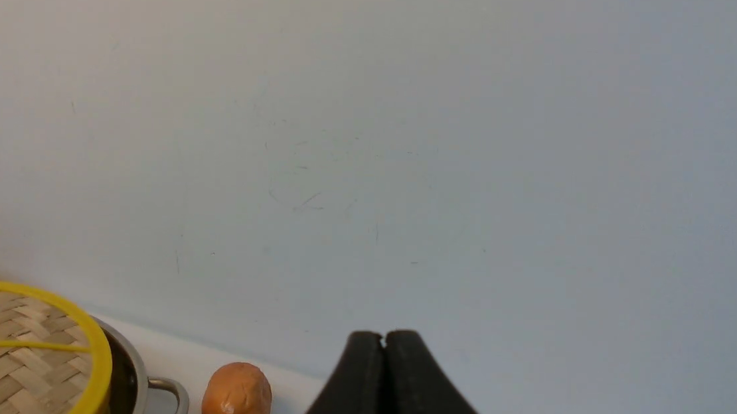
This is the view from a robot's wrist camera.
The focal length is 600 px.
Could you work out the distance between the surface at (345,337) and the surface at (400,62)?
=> 29.6cm.
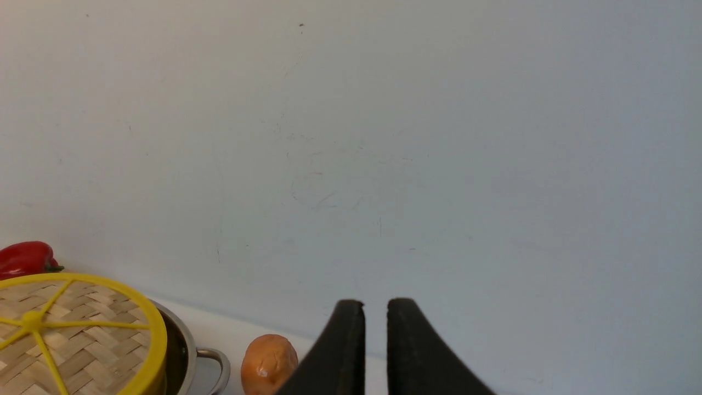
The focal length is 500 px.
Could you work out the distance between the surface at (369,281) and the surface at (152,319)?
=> 25.7cm.
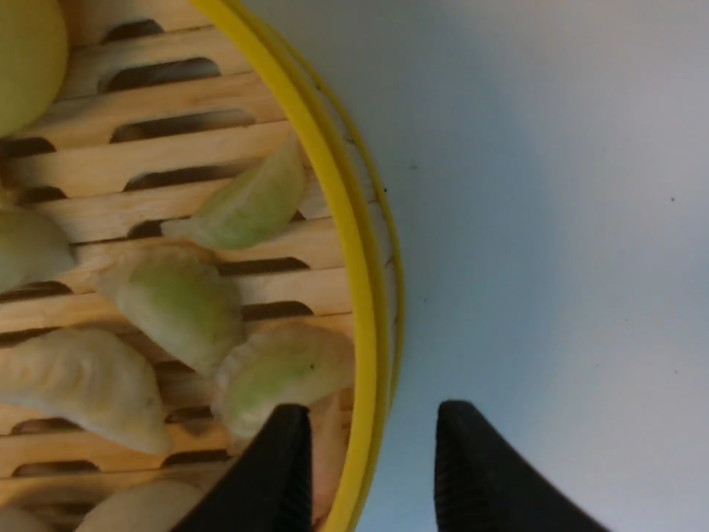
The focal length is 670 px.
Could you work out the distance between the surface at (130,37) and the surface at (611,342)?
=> 17.0cm.
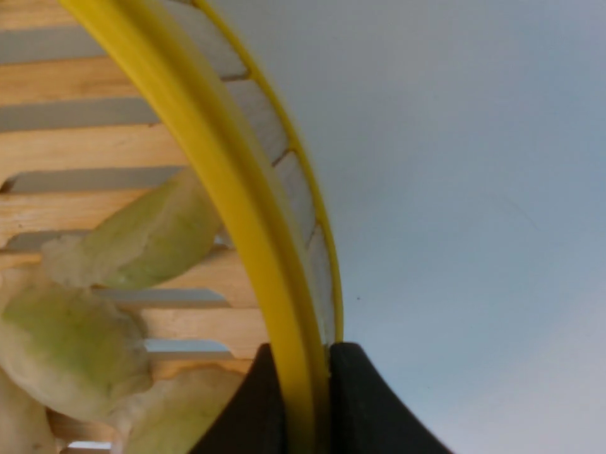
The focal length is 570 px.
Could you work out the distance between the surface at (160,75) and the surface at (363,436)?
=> 5.6cm.
